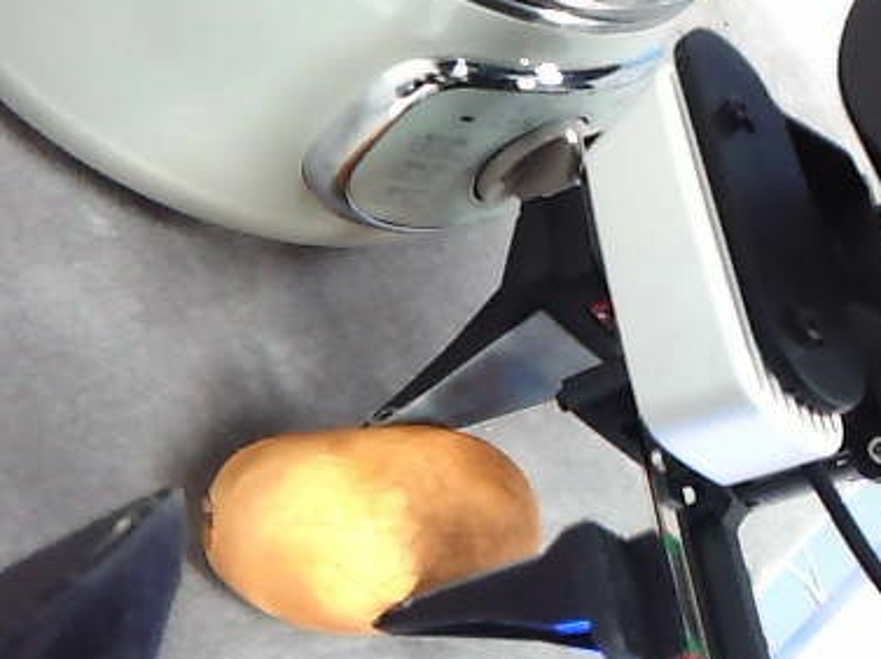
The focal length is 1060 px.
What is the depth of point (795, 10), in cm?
69.0
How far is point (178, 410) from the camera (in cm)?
30.3
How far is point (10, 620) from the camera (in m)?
0.095
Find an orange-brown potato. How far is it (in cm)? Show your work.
Pixel: (333, 524)
Edge pixels: (206, 546), (536, 510)
Span in pixels = √((536 - 206)² + (546 - 510)²) = 332 px
True span ≈ 8.5 cm
Depth = focal length × true span / span in pixels = 1060 × 8.5 / 332 = 27.1 cm
